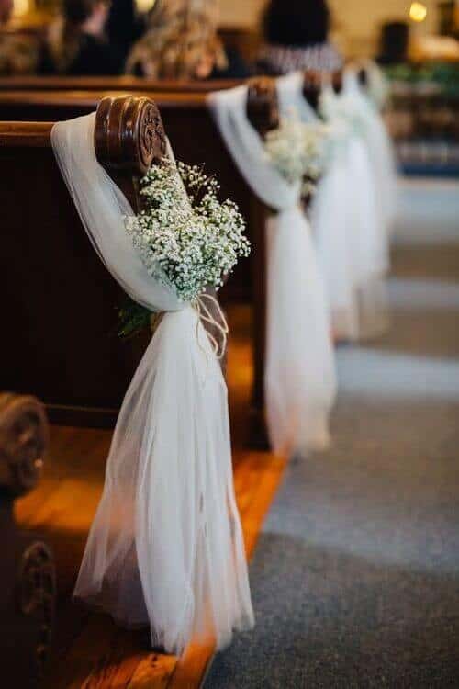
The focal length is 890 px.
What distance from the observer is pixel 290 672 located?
1.92 meters

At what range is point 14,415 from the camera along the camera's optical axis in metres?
1.02

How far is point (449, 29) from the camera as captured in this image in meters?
9.83

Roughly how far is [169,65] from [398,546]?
2.53 metres

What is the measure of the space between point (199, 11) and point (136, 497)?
109 inches

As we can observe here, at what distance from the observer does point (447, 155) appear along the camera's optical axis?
9.53 meters

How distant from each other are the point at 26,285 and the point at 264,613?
3.15ft

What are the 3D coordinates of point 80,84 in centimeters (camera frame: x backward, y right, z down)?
(-338, -57, -99)

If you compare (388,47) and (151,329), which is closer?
(151,329)

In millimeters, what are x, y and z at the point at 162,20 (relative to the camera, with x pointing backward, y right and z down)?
(-4027, -306, -1467)

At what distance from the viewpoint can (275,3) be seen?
501 centimetres

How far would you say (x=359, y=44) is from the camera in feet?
34.9

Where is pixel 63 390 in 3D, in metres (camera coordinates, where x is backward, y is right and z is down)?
(-2.10, -0.39, 0.11)

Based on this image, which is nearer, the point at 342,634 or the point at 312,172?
the point at 342,634

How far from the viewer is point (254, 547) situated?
7.97 feet

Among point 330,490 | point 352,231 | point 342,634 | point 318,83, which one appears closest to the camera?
point 342,634

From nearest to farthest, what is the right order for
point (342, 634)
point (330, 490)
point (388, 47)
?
point (342, 634) < point (330, 490) < point (388, 47)

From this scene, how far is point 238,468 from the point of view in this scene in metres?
2.91

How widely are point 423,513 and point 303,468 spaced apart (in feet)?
1.49

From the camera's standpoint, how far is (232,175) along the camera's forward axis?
282cm

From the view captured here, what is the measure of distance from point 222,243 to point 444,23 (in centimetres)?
912

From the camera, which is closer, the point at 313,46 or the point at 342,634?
the point at 342,634

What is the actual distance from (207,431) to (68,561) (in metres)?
0.67
